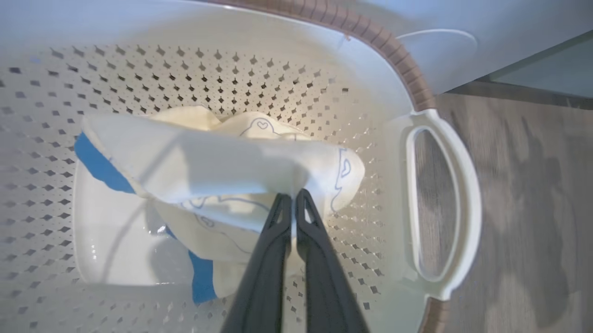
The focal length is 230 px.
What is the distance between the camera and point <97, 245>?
Close to 0.21 metres.
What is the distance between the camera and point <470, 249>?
Close to 0.10 metres.
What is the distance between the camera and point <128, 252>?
Close to 0.21 metres.
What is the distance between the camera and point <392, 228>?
Close to 0.13 metres.
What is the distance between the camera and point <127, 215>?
Close to 0.21 metres.
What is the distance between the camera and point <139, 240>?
Close to 0.21 metres.
